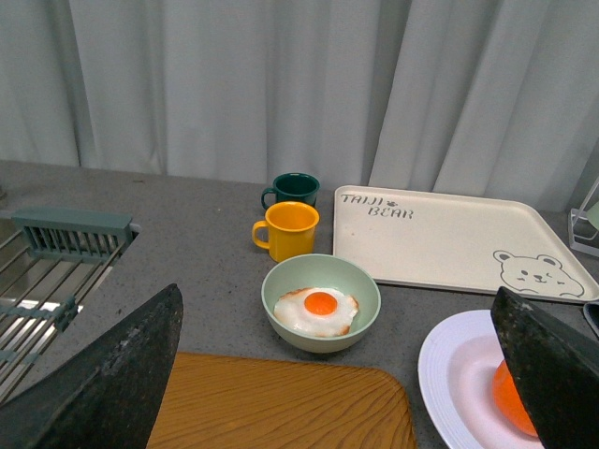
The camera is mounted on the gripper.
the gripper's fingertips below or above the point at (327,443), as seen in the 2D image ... above
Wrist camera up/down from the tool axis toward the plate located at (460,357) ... down
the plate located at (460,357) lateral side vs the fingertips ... right
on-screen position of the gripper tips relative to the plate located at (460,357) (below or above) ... above
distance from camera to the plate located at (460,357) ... 40 centimeters
